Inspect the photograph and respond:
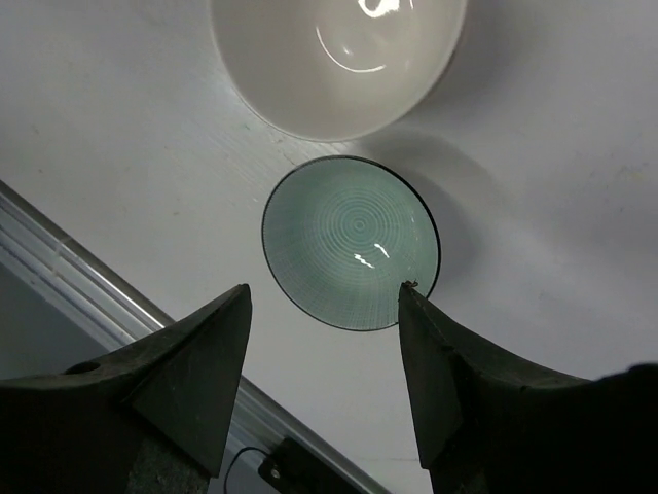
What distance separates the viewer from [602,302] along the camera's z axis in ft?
0.858

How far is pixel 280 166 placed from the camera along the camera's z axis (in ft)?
1.008

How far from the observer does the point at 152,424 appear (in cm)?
7.2

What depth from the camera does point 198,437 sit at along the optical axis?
0.095 metres

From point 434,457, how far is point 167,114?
1.059 ft

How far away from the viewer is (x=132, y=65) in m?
0.321

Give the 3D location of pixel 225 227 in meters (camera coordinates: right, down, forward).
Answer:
(-0.095, -0.014, 0.345)

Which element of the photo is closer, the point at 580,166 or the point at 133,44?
the point at 580,166

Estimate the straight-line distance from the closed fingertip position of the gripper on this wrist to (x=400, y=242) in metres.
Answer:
0.121

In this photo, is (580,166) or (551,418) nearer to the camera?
(551,418)

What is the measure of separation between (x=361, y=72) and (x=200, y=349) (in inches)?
8.16

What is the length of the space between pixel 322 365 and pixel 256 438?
0.136 metres

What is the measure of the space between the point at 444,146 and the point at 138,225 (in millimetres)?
286

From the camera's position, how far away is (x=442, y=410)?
82mm

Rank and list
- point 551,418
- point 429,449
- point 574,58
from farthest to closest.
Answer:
point 574,58 → point 429,449 → point 551,418

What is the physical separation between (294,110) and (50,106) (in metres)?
0.292

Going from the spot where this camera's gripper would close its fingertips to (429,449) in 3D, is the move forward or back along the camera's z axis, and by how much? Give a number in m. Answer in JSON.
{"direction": "back", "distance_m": 0.054}

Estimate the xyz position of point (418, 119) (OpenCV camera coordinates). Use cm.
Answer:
(5.3, -8.1, 26.2)

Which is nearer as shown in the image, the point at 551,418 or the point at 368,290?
the point at 551,418

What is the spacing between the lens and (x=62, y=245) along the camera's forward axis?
0.426 m

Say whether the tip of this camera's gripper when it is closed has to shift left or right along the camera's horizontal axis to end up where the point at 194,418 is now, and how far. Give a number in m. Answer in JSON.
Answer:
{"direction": "left", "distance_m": 0.028}

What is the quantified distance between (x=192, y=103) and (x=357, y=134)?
187mm

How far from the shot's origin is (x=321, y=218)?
0.905 ft

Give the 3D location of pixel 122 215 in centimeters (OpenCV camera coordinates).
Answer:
(-20.3, -2.8, 38.1)

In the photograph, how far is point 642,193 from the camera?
0.764 ft

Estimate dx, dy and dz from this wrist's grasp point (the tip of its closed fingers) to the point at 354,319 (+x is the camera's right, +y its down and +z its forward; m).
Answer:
(0.016, 0.031, 0.120)

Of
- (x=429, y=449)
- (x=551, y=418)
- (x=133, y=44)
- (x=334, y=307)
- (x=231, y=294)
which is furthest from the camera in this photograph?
(x=133, y=44)
